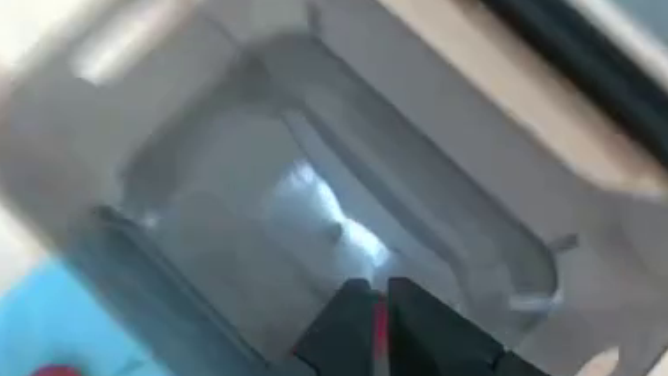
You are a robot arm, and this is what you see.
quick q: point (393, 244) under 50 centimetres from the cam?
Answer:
Yes.
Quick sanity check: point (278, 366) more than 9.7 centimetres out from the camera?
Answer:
No.
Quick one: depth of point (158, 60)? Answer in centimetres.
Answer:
Estimated at 26.8 centimetres.
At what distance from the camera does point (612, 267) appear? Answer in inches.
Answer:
The depth is 8.4 inches.
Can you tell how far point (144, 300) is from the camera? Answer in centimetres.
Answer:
Approximately 21.7 centimetres.
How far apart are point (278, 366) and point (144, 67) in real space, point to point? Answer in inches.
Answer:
approx 8.9 inches
